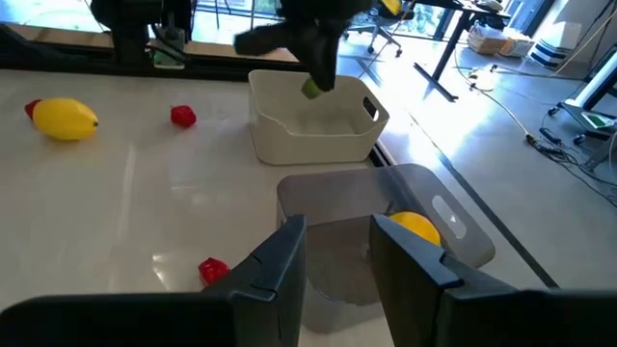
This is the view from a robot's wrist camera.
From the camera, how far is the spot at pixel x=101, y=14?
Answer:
47.0 centimetres
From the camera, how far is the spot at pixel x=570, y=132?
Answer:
292.6 centimetres
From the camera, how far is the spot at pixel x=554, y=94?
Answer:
365.6 centimetres
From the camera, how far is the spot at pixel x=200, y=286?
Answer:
29.6 centimetres
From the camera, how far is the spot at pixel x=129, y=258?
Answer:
30.2 centimetres
